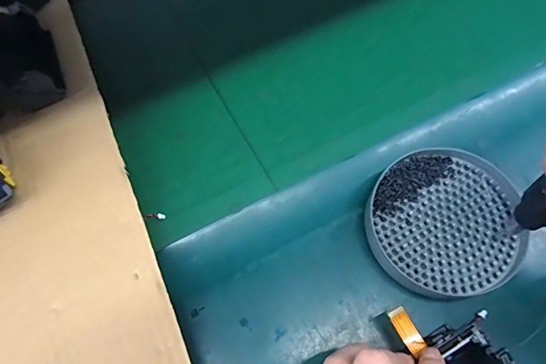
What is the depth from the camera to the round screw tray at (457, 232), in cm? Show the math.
Edges: (366, 233), (529, 234)
Real size across the line of sight ~ 12.5 cm
Size in pixels = sqrt((529 - 366)**2 + (234 - 233)**2) = 163 px
Focal length ~ 440 px
Distance from the camera = focal length * real size / size in pixels = 440 * 12.5 / 163 = 33.7 cm
